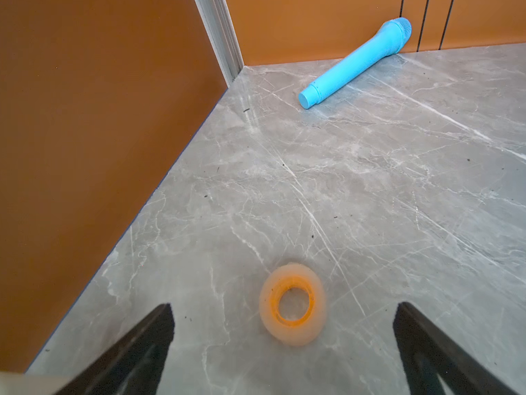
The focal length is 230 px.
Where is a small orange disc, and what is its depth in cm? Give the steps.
Position in the image: (296, 332)
Endpoints: (259, 305), (325, 303)
Size in pixels = sqrt((325 - 259)**2 + (305 - 303)**2) = 66 px
Real size ~ 5.1 cm
Depth = focal length * real size / size in pixels = 230 * 5.1 / 66 = 17.8 cm
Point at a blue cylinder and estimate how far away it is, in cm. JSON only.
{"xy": [387, 41], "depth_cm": 37.6}
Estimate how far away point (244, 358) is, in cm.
17.3
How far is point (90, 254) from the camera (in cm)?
25.7
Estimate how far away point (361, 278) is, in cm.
19.1
